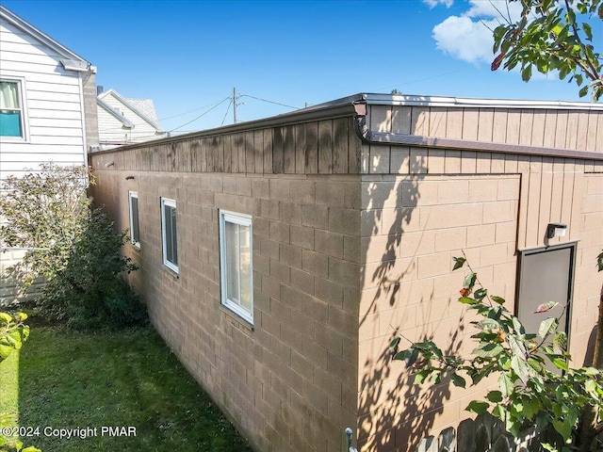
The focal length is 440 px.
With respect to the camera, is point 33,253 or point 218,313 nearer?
point 218,313

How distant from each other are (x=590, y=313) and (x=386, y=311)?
2885mm

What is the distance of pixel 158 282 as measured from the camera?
756cm

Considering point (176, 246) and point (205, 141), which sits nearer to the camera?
point (205, 141)

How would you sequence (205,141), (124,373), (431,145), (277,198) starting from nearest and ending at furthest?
(431,145) → (277,198) → (205,141) → (124,373)

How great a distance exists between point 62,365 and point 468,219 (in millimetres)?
6183

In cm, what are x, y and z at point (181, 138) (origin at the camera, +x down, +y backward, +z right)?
(-115, -582, -158)

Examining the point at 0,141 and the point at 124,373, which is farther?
the point at 0,141

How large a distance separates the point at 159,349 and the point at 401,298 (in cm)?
525

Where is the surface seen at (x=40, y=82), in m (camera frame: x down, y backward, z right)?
(-3.07, -9.47, -5.57)

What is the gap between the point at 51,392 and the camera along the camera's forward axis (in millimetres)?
5758

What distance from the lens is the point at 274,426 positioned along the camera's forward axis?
159 inches

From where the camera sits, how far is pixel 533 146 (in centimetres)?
372

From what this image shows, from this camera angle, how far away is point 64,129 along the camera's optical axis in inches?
386

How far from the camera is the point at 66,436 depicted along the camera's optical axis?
15.9ft

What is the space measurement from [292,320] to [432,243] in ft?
4.24

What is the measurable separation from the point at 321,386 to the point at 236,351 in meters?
1.71

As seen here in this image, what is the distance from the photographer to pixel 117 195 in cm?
975

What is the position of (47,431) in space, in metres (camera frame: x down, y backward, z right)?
(2.28, -4.89, -2.81)

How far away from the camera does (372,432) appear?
3023 mm

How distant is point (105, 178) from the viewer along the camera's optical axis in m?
10.2

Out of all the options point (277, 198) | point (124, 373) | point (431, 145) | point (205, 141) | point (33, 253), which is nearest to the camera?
point (431, 145)

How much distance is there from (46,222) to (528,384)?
852 cm
